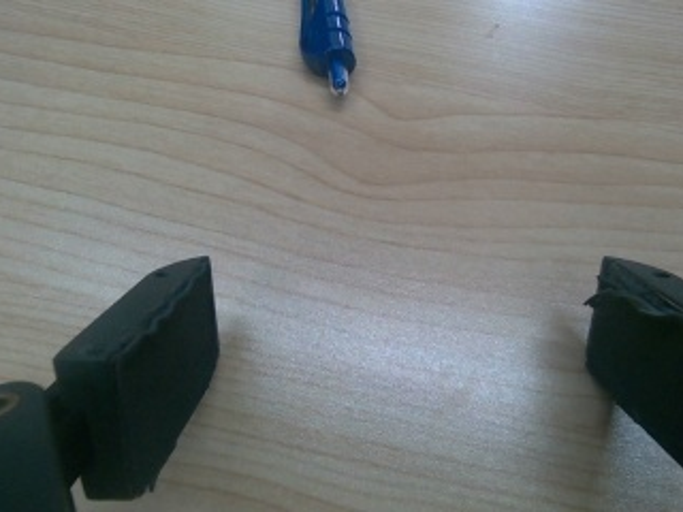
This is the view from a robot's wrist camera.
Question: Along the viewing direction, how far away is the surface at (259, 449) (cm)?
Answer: 9 cm, roughly.

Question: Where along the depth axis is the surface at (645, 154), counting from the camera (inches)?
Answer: Roughly 5 in from the viewpoint.

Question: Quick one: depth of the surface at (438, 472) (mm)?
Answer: 91 mm or so.

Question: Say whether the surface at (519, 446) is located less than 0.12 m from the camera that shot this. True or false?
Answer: true

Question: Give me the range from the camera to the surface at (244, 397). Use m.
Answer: Close to 0.10 m.

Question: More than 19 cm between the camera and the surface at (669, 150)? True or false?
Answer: false

